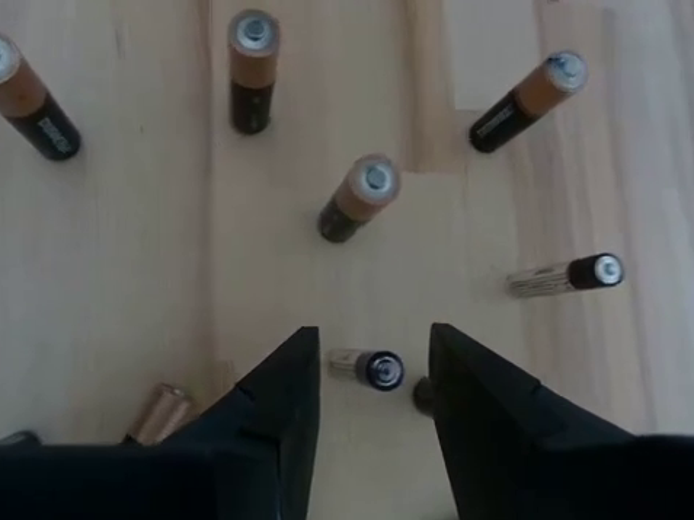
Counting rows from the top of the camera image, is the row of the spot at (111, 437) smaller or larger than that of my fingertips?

Larger.

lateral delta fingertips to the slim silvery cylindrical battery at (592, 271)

Right 0.069m.

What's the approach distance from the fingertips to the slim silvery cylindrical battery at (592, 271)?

0.033m.

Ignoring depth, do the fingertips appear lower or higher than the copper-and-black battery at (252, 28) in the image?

Lower.

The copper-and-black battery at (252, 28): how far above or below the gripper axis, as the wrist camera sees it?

Up 0.070m.

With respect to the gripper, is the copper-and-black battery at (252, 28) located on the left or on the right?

Left.

